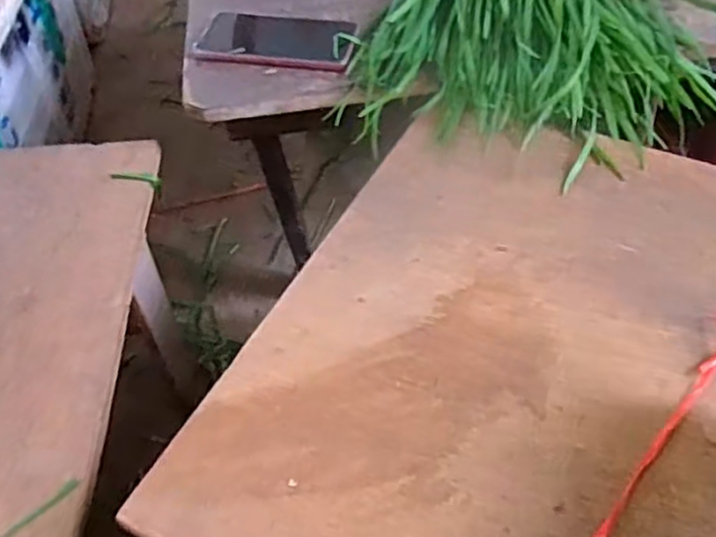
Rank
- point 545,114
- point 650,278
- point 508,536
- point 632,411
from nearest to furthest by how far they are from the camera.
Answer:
point 508,536 < point 632,411 < point 650,278 < point 545,114

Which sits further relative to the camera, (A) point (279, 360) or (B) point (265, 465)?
(A) point (279, 360)

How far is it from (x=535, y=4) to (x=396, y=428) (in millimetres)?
465

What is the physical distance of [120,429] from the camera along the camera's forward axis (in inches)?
30.29

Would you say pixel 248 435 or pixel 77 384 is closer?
pixel 248 435

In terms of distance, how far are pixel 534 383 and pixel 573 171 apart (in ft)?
0.721

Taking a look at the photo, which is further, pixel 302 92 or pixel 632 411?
pixel 302 92

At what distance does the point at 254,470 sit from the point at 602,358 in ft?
0.814

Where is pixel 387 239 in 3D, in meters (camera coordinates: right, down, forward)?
(0.024, -0.024, 0.556)

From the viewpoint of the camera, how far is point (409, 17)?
709mm

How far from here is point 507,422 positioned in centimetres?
45.0

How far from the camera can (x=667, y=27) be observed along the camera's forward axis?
0.676 m

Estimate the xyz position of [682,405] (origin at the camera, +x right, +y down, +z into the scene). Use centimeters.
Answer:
(21.5, 9.0, 44.5)

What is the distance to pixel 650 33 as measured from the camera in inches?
26.38

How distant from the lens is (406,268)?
1.757ft

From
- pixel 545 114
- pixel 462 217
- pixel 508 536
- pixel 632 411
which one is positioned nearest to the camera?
pixel 508 536

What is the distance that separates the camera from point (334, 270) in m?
0.540

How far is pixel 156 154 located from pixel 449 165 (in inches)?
12.35

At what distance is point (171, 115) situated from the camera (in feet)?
3.946

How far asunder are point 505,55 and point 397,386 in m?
0.368

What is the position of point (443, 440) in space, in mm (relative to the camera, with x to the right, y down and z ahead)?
(56, 111, 443)

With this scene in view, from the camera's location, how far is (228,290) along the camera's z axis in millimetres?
1051

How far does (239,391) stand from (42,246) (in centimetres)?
29.6
